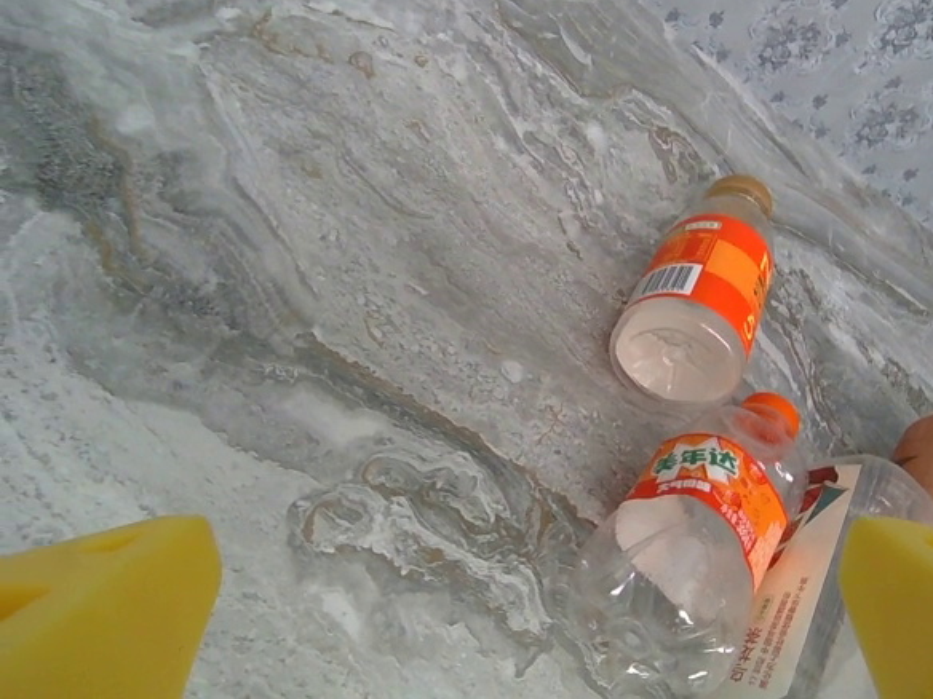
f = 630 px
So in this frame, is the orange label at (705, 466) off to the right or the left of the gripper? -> Right
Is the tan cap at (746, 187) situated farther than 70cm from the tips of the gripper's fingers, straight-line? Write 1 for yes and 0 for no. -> 0
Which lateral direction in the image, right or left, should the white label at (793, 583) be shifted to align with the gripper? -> Left
